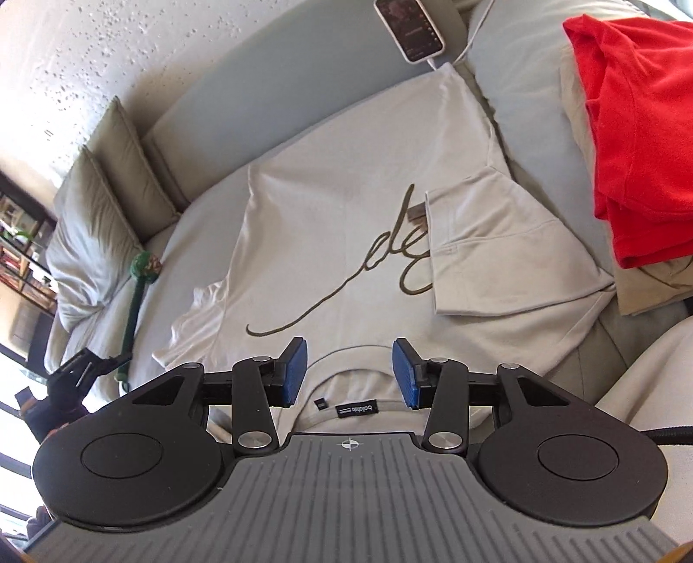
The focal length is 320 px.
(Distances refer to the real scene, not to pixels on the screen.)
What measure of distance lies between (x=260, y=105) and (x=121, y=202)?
0.55 metres

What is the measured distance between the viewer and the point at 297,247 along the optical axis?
0.41 metres

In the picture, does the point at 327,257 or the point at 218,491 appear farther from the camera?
the point at 327,257

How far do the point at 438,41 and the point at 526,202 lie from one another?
0.41 metres

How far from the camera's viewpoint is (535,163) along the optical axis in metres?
0.27

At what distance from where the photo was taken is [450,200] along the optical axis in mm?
306

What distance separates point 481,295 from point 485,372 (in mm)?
57

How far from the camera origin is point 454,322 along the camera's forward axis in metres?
0.22

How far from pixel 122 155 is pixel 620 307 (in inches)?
44.08

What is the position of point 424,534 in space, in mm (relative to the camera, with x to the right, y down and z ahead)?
(10, 38, 35)

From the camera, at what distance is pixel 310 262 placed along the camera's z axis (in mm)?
373

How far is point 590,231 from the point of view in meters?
0.21

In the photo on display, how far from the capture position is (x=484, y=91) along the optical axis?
396 mm

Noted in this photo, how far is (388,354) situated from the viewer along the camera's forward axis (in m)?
0.24

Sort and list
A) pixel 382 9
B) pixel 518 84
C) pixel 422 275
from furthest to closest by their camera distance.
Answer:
1. pixel 382 9
2. pixel 518 84
3. pixel 422 275

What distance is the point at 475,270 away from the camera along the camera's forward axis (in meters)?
0.24

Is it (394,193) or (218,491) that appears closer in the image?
(218,491)

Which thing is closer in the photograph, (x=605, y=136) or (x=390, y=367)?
(x=605, y=136)

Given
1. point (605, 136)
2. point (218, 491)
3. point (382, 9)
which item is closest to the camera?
point (218, 491)

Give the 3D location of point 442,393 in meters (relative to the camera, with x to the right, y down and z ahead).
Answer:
(0.022, 0.030, 0.076)

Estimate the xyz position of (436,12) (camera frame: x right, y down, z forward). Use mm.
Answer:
(152, -488, 439)

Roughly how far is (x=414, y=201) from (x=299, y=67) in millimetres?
470

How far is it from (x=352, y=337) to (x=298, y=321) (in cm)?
7.4
